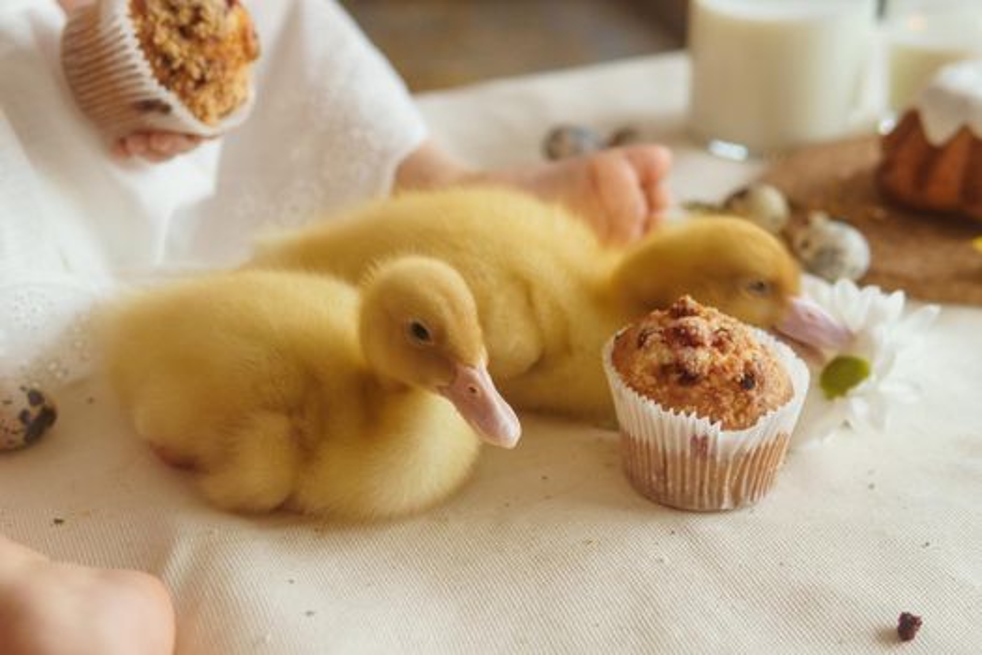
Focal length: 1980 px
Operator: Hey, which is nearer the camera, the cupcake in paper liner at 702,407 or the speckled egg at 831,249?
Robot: The cupcake in paper liner.
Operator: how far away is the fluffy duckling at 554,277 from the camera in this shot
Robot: Around 71.3 cm.
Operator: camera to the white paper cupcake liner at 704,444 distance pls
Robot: Around 65.9 cm.
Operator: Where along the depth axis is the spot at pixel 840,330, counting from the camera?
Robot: Around 71.1 cm.
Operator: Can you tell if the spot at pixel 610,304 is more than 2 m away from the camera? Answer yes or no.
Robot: No.
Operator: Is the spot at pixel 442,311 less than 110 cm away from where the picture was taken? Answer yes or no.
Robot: Yes.
